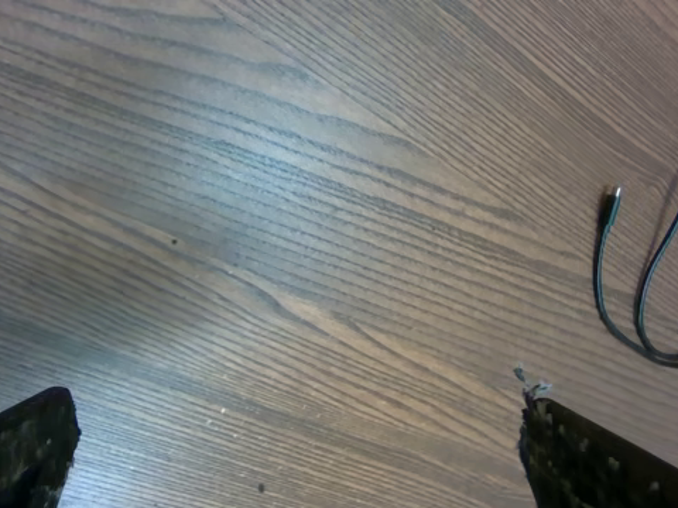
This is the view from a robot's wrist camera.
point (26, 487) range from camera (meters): 0.08
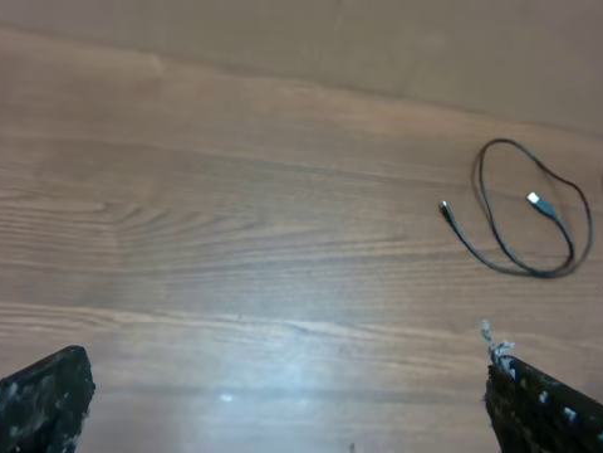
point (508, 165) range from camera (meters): 0.66
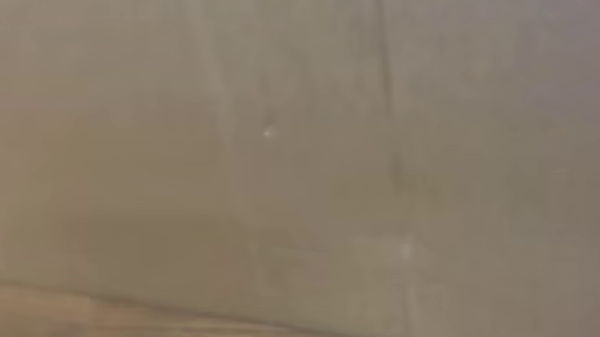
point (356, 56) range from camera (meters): 0.44
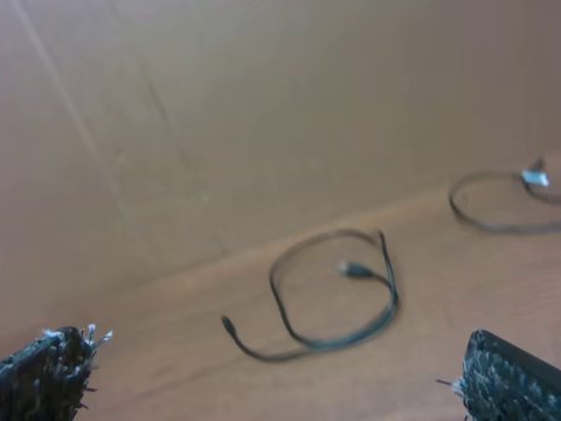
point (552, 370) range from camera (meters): 0.07
